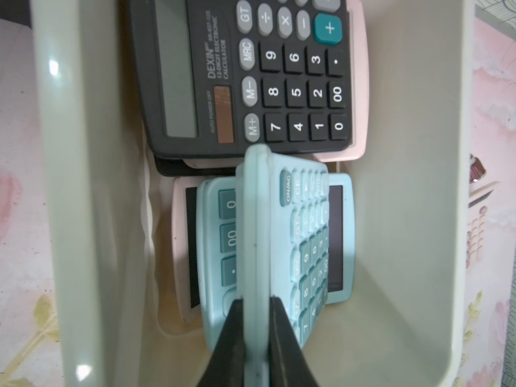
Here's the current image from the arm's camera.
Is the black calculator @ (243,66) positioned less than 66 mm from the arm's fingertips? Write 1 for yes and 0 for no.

0

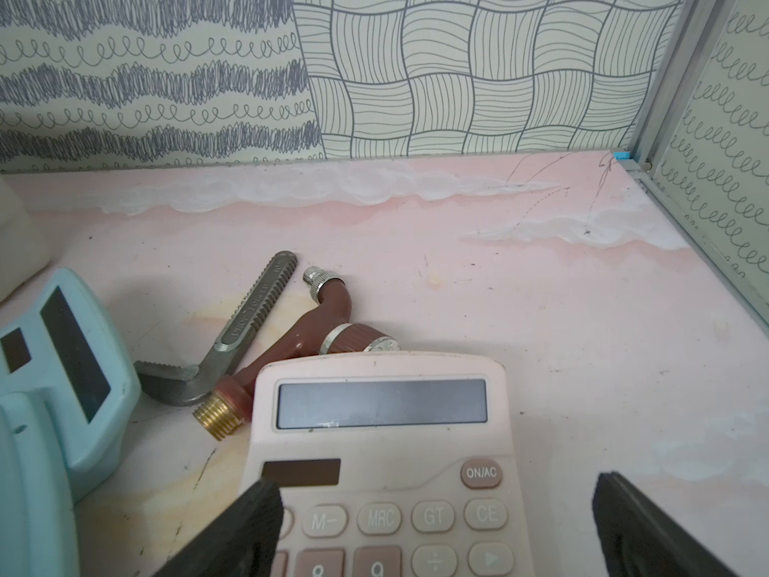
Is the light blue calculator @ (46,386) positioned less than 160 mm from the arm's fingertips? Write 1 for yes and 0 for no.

0

